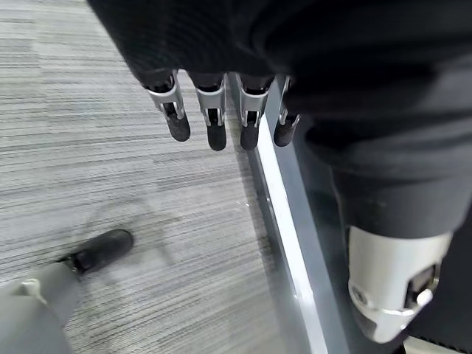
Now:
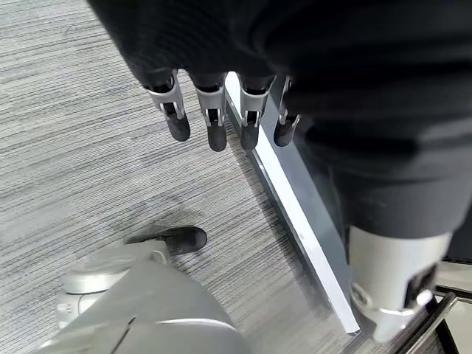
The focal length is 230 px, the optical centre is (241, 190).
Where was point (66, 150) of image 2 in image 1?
[86, 160]
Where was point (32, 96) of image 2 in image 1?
[68, 102]
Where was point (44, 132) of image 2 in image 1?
[70, 138]
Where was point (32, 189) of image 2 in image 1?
[41, 191]
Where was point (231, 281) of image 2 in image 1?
[214, 328]
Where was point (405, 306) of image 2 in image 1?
on the gripper
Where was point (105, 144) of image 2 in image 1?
[126, 163]
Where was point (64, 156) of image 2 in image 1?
[83, 166]
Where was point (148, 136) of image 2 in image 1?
[169, 164]
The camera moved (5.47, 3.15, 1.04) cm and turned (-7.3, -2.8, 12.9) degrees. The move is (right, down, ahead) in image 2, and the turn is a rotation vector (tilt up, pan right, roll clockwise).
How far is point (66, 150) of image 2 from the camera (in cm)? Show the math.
Match in image 1: (86, 160)
Lens distortion: small
With the camera's turn undone = (86, 160) rotated by (7.3, 2.8, -12.9) degrees = (94, 165)
Parallax in x = 94 - 66 = 28 px
Pixels from centre = 94 - 241 = -147 px
Depth = (focal length * move right - pixels from centre * move ahead) / parallax = (230 * 5.47 - (-147) * 1.04) / 28 = (1258.1 - (-152.88)) / 28 = 1410.98 / 28 = 50.4 cm
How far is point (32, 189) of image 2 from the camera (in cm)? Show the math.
Match in image 1: (41, 191)
Lens distortion: small
With the camera's turn undone = (41, 191) rotated by (7.3, 2.8, -12.9) degrees = (62, 204)
Parallax in x = 62 - 32 = 30 px
Pixels from centre = 62 - 241 = -179 px
Depth = (focal length * move right - pixels from centre * move ahead) / parallax = (230 * 5.47 - (-179) * 1.04) / 30 = (1258.1 - (-186.16)) / 30 = 1444.26 / 30 = 48.1 cm
